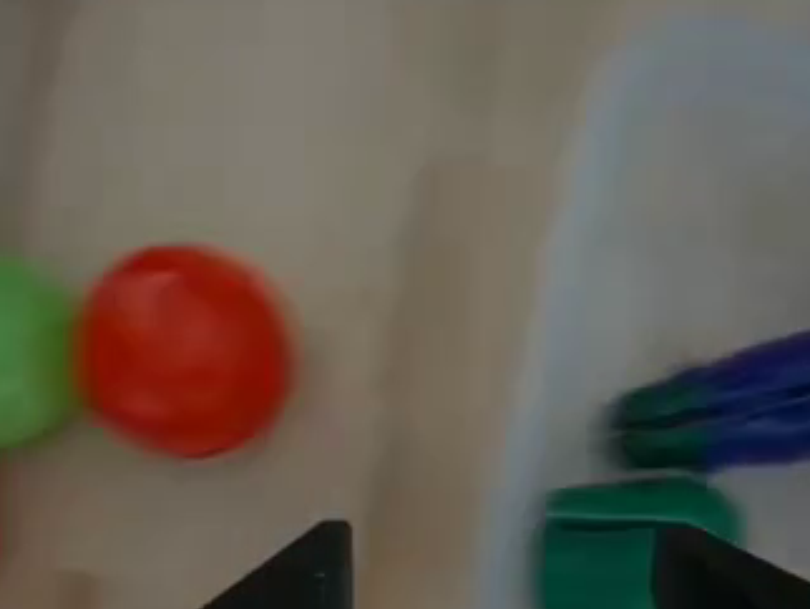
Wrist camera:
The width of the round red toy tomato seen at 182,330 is 0.05 m.
